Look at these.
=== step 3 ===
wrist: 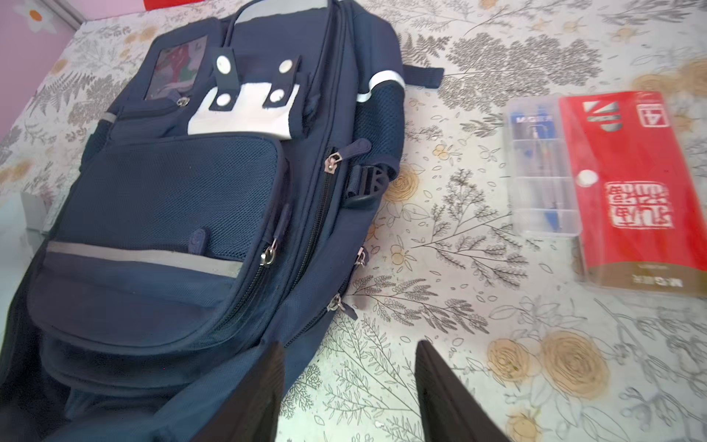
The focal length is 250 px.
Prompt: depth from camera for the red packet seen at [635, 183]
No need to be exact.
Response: It's 0.19 metres away.

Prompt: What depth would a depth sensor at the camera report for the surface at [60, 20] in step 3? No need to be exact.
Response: Estimated at 0.55 metres.

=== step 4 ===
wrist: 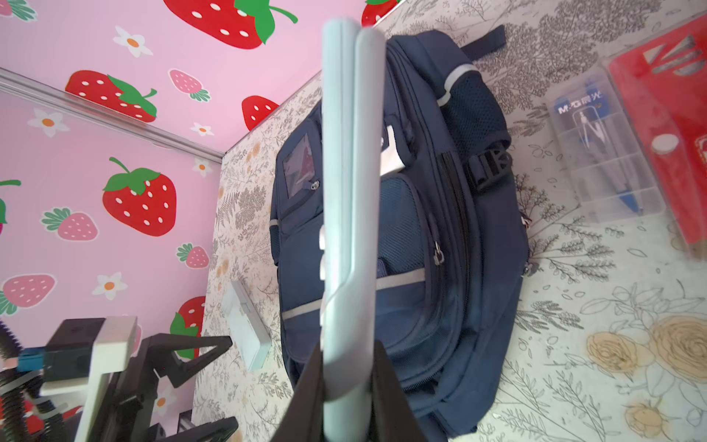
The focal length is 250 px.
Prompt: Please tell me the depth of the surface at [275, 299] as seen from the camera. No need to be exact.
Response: Around 0.48 metres.

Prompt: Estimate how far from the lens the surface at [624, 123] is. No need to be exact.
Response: Estimated at 0.20 metres.

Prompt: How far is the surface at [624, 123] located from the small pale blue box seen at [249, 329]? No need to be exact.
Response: Straight line: 0.57 metres.

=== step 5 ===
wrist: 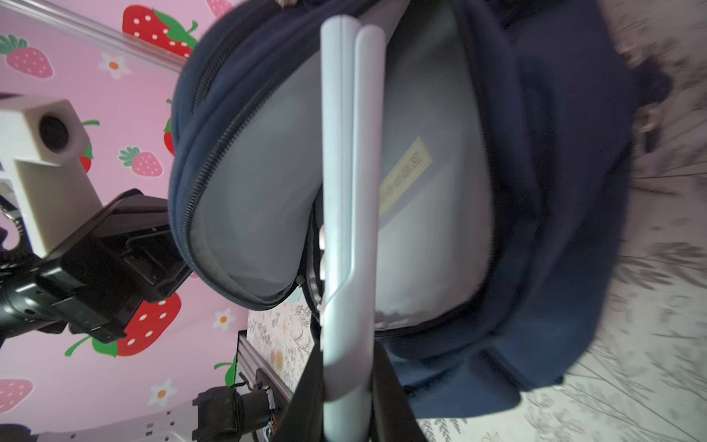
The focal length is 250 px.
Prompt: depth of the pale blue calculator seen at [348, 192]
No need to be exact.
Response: Close to 0.07 metres.

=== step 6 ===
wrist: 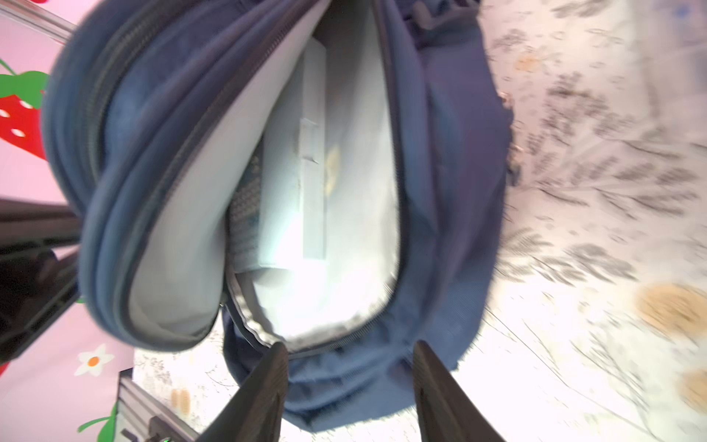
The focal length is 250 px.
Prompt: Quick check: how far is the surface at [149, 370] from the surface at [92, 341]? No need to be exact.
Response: Around 0.18 metres, point to point.

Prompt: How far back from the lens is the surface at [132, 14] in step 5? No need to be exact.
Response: It's about 0.58 metres away.

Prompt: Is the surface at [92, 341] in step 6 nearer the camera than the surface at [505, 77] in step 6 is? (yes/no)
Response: No

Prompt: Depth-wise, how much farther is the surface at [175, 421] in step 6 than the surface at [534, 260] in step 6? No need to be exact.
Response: That's about 0.26 metres.

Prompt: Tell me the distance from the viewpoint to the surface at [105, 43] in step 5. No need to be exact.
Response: Depth: 0.63 metres.

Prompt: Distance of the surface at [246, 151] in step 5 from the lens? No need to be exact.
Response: Looks like 0.11 metres.

